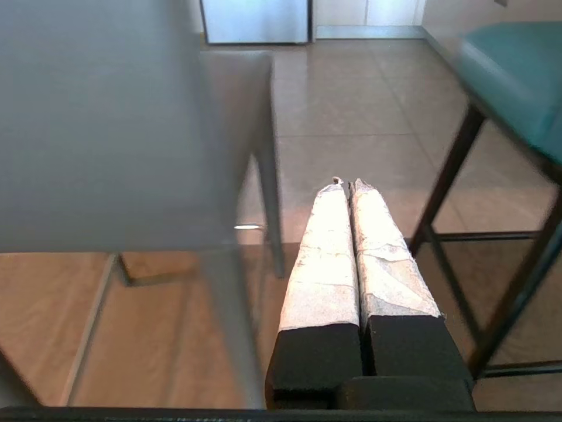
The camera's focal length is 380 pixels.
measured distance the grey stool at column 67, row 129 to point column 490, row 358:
0.67 m
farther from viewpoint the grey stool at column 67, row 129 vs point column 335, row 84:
Point column 335, row 84
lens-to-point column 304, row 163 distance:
1.38 m
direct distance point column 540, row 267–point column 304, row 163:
0.97 m
